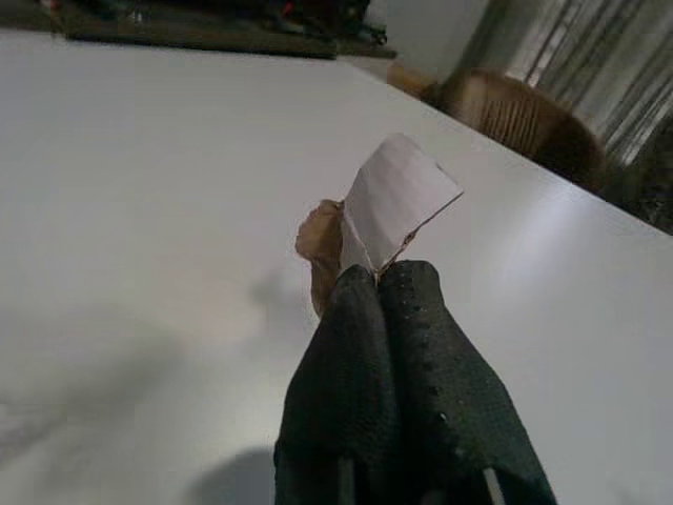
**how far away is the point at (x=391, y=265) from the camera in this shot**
3.8 in.

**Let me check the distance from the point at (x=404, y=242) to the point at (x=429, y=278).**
0.5 in.

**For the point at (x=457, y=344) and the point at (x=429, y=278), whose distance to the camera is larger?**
The point at (x=429, y=278).

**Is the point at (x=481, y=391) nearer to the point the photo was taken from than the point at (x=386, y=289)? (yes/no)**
Yes.

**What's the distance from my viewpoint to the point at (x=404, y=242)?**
3.8 in.

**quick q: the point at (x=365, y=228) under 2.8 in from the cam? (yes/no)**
No.

